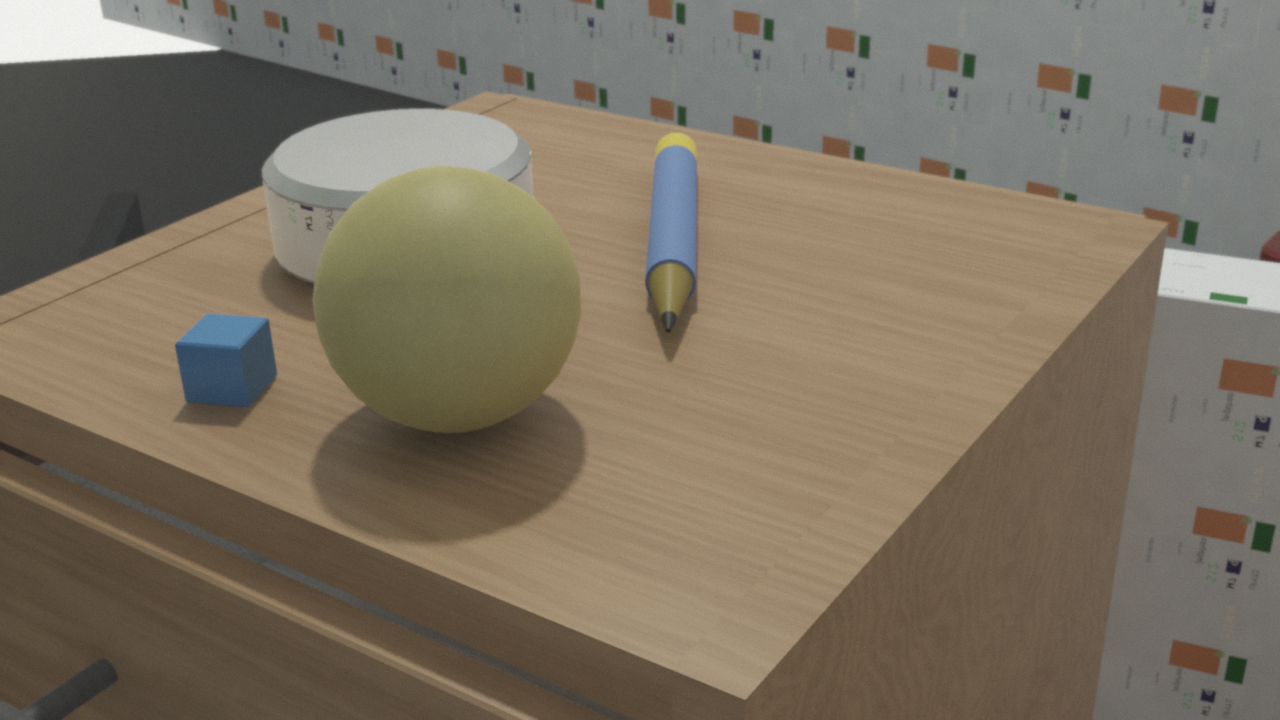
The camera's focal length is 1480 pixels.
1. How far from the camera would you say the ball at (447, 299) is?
34 cm.
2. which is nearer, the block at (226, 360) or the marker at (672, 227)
The block.
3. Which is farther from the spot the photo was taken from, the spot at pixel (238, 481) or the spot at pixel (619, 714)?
The spot at pixel (619, 714).
